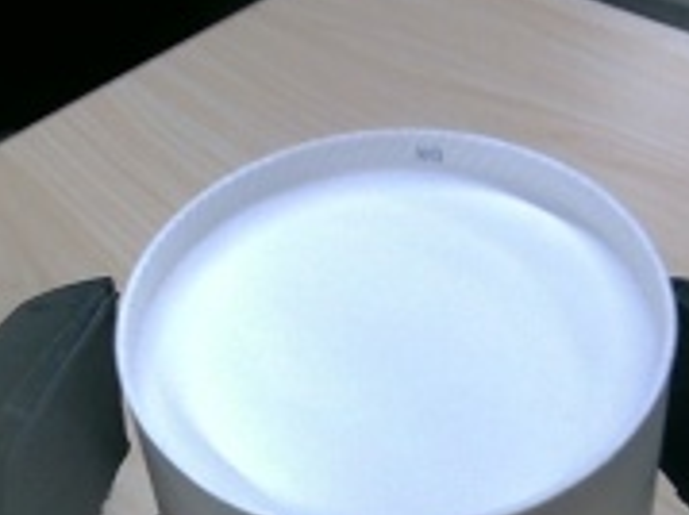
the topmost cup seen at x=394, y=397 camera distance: 7 centimetres
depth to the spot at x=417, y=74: 46 centimetres
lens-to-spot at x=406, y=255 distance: 8 centimetres
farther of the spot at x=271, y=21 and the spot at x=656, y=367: the spot at x=271, y=21
